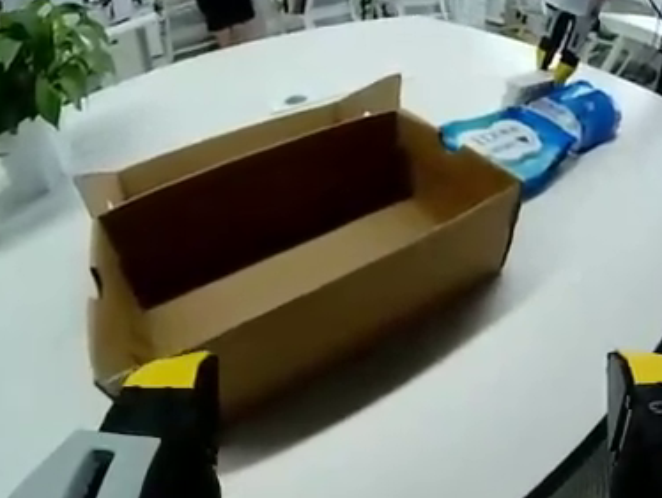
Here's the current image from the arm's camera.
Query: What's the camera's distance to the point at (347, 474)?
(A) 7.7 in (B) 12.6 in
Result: A
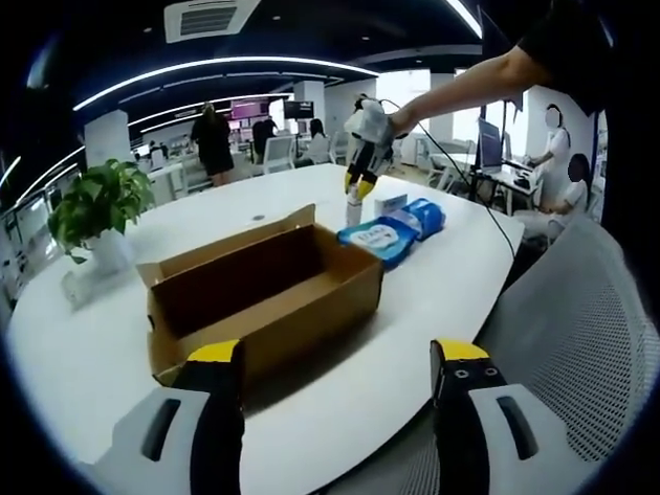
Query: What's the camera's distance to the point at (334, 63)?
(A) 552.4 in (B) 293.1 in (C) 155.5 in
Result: C
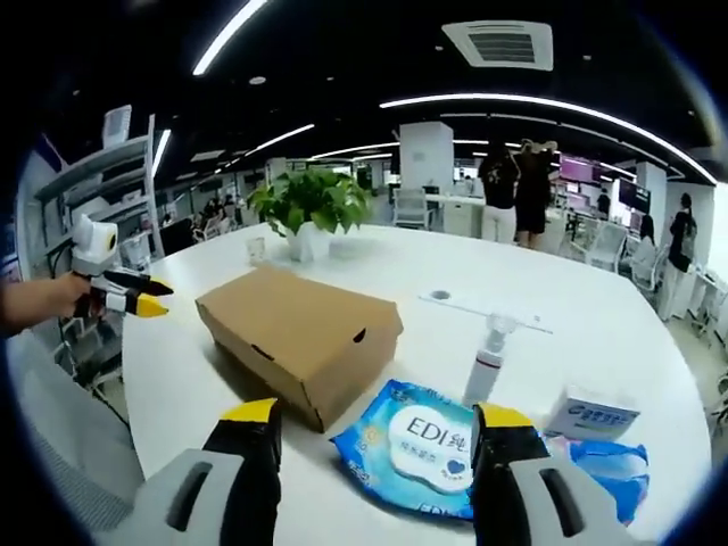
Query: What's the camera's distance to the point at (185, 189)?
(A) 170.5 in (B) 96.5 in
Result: A
